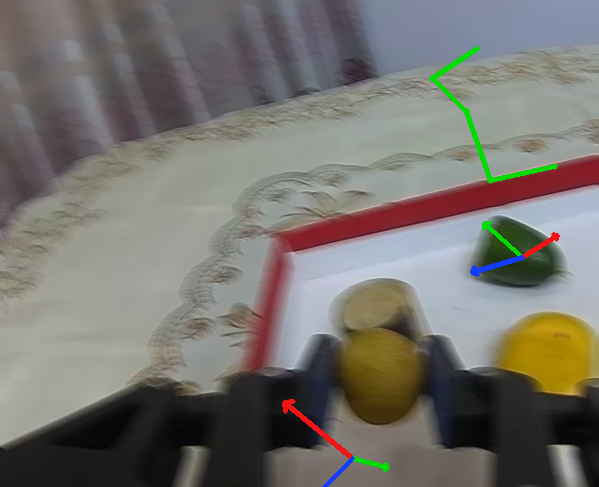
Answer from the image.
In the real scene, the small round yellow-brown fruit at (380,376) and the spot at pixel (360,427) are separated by 9.6cm, point to point.
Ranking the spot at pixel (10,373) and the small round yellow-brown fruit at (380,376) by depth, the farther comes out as the spot at pixel (10,373).
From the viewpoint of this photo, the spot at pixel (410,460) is 18.6cm away.
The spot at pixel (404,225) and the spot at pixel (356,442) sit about 13.0cm from each other.
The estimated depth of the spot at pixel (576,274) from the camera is 23.3cm.
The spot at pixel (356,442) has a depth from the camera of 20.2cm.
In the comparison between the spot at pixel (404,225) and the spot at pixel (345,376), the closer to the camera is the spot at pixel (345,376).
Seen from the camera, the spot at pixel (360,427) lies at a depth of 20.8cm.
